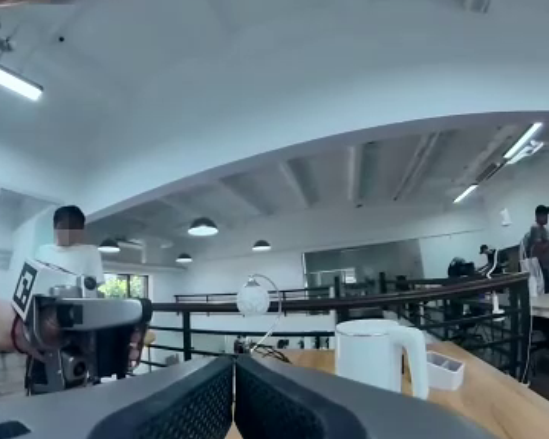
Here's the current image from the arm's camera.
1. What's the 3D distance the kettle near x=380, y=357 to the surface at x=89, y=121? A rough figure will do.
4.1 meters
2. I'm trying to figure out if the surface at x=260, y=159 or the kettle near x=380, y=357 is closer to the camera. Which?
the kettle near x=380, y=357
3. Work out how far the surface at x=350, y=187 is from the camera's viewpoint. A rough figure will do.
6.1 meters
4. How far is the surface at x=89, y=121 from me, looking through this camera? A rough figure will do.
2.7 meters
